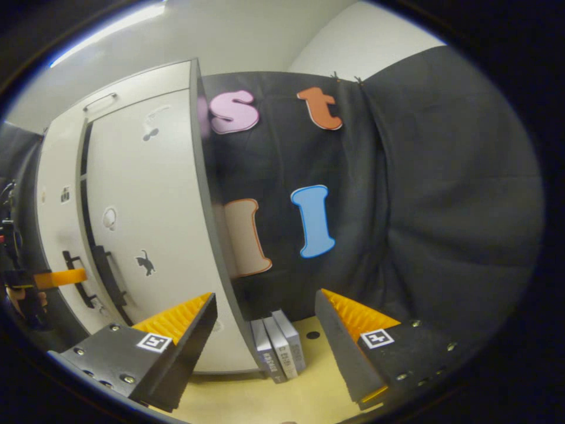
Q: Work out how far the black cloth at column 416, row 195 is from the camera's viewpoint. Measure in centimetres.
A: Around 64.1 centimetres.
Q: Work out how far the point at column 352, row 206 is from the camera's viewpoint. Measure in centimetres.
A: Around 72.5 centimetres.
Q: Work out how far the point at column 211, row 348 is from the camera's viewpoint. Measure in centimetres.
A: Around 29.8 centimetres.
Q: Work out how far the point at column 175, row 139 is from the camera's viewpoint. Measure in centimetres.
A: Around 28.0 centimetres.
